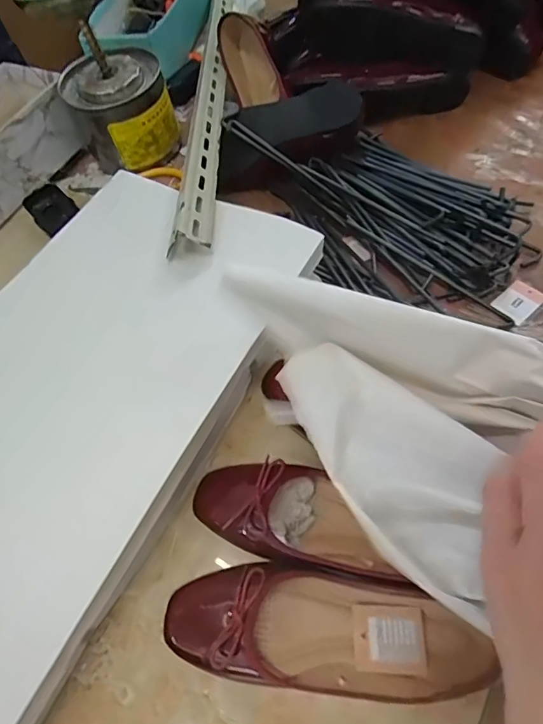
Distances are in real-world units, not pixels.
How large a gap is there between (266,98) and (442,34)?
0.803 ft

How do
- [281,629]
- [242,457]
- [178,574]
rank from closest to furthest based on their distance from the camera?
[281,629] → [178,574] → [242,457]

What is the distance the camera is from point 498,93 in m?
0.695

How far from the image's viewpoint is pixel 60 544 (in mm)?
438

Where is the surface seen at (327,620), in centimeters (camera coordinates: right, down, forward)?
(4.4, 20.1, 35.2)

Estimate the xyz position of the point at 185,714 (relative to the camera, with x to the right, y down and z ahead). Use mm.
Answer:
(-65, 268, 345)

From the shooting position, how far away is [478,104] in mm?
683

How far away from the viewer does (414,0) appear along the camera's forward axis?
55.5 cm

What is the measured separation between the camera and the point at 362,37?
63.6 cm

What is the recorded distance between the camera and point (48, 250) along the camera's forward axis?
49.7cm

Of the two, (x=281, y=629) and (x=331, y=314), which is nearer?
(x=331, y=314)

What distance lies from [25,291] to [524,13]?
765 millimetres

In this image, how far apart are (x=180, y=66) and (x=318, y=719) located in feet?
2.920

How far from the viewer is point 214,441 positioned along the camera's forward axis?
438 millimetres

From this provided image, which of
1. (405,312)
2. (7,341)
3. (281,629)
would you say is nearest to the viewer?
(405,312)

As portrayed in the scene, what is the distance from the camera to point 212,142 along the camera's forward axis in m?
0.537

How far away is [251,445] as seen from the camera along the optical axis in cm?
43.9

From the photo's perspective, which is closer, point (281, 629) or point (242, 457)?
point (281, 629)

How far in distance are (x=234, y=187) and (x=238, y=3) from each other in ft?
1.271

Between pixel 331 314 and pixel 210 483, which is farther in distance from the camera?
pixel 210 483

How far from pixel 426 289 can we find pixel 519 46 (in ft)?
1.435

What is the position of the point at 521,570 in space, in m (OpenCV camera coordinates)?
(0.100, 0.084, 0.181)

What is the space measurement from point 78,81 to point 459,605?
0.712 metres
